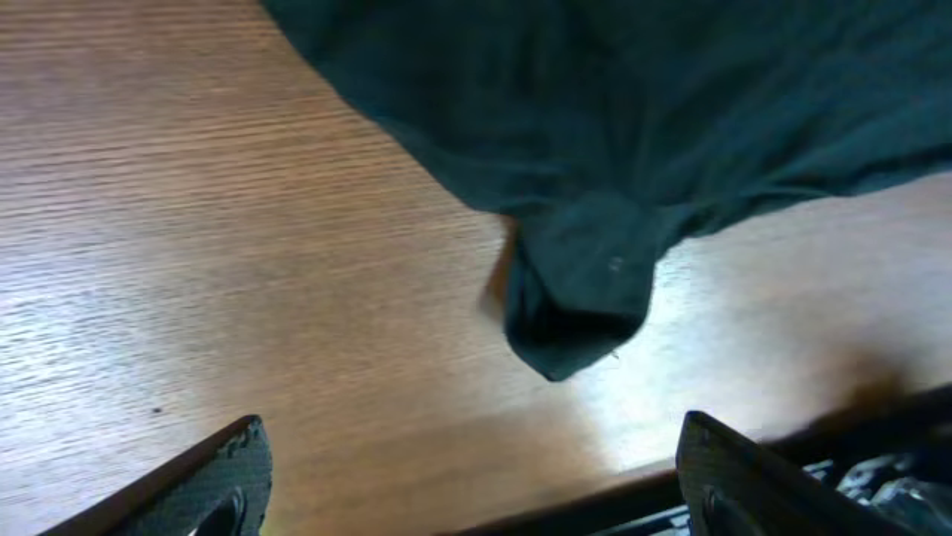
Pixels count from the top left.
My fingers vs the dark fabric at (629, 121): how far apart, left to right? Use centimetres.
5.5 centimetres to the right.

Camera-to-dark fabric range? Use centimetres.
17.1 centimetres.

